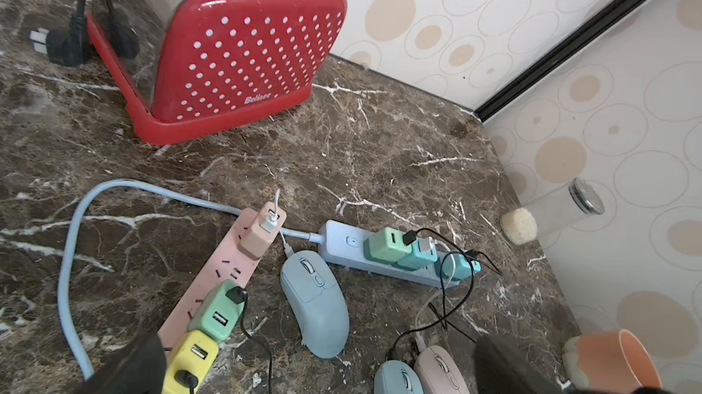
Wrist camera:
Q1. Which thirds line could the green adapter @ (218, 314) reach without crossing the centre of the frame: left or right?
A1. left

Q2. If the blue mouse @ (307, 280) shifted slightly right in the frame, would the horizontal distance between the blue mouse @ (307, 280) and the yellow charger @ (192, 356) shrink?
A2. no

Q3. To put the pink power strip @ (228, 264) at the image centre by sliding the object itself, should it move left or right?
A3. right

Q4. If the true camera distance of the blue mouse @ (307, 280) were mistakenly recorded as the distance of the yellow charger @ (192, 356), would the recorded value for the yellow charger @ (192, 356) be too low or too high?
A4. too high

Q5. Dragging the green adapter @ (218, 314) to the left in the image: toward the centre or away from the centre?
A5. away from the centre

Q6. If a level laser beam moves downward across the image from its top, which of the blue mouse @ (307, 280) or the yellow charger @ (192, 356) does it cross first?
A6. the blue mouse

